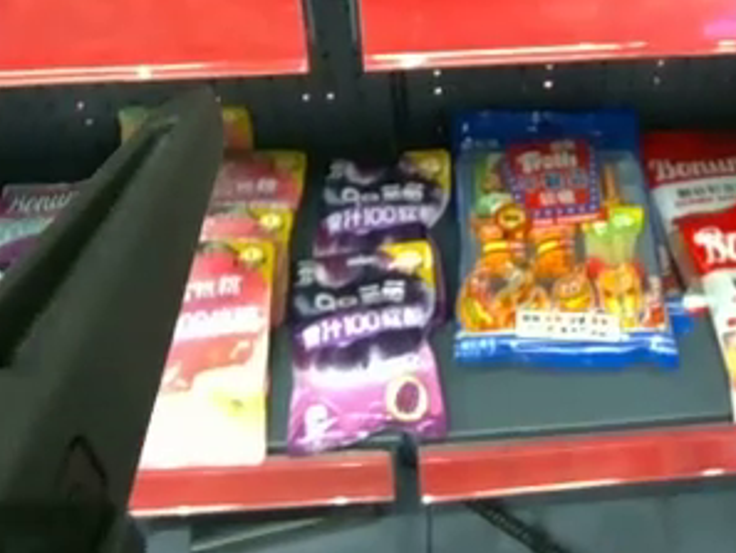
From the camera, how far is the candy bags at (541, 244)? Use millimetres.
631 mm
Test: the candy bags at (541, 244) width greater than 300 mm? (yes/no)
No
